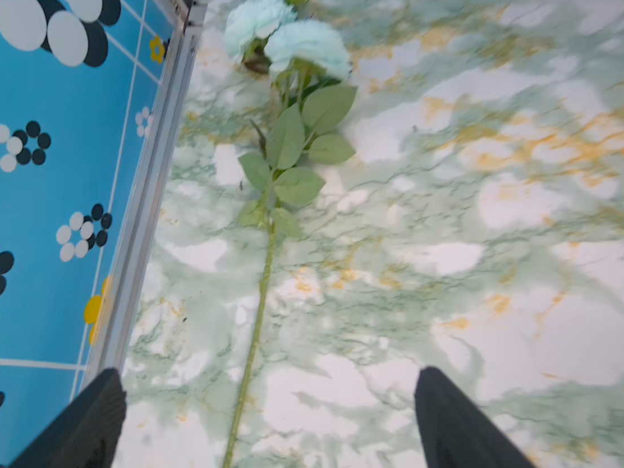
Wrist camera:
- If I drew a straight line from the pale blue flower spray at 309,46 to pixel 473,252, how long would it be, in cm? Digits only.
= 19.6
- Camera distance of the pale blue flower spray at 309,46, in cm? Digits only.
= 29.1
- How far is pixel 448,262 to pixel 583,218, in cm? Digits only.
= 9.7
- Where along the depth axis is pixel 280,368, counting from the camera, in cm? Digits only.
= 32.0
